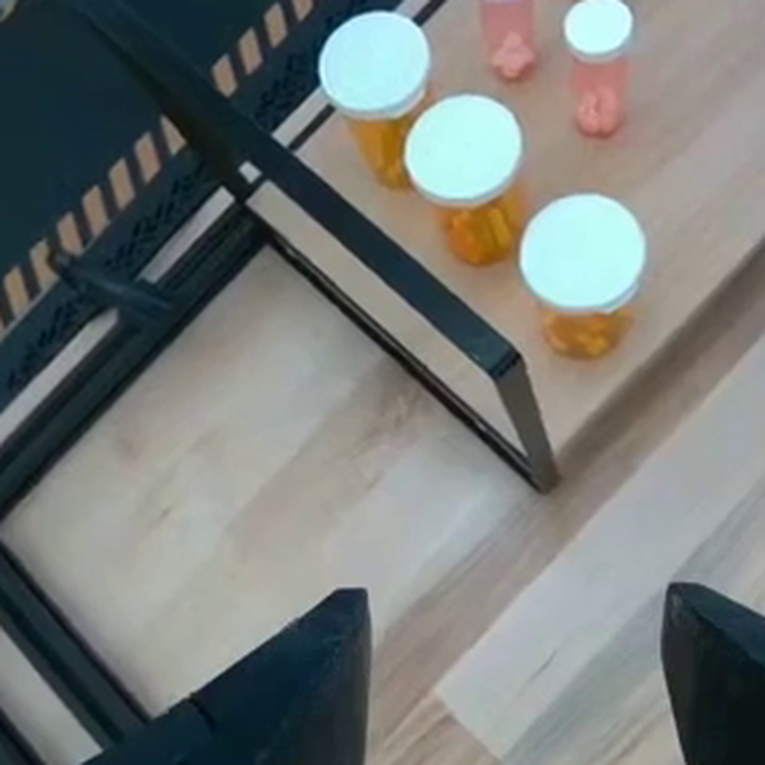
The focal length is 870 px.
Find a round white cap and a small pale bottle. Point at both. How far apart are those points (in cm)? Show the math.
Round white cap: pixel (377, 55), depth ≈ 34.7 cm
Small pale bottle: pixel (465, 140), depth ≈ 33.4 cm
Difference across the image ≈ 5.3 cm
Depth difference = 34.7 - 33.4 = 1.3 cm
Straight-line distance = √(difference across the image² + depth difference²) = √(5.3² + 1.3²) = 5.5 cm
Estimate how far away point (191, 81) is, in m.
0.277
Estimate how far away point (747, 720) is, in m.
0.083
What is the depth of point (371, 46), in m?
0.348
